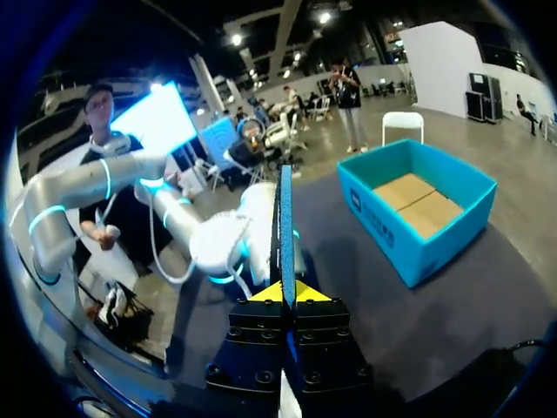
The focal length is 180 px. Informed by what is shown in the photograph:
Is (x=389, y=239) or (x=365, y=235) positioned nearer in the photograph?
(x=389, y=239)

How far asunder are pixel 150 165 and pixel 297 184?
2.274 meters

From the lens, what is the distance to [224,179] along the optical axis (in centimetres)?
335.9

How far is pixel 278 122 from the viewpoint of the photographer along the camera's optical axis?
9.789 ft

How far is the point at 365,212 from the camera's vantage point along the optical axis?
1.389 ft

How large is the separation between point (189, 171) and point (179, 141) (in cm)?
275.0

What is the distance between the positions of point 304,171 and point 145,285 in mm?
3140

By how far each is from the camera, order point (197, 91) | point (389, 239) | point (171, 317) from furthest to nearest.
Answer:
point (197, 91), point (171, 317), point (389, 239)

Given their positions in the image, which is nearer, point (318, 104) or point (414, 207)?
point (414, 207)

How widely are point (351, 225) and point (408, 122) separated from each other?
1454 millimetres

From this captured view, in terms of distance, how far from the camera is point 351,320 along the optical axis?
29.8cm

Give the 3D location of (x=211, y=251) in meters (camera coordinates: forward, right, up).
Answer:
(0.302, -0.142, -0.066)

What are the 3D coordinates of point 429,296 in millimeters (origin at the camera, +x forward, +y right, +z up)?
(258, 274, -163)

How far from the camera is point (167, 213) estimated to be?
39.5cm

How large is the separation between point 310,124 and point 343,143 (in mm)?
2741

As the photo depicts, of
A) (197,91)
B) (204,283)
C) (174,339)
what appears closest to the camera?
(174,339)

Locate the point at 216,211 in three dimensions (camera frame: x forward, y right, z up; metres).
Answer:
(2.939, -1.264, 0.052)

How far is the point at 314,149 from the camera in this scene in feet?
11.625

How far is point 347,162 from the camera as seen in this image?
513 millimetres

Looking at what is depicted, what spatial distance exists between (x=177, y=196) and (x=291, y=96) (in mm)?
5757

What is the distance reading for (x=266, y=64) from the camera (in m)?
5.051

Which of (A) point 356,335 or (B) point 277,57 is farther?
(B) point 277,57

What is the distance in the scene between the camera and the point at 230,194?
326.4cm
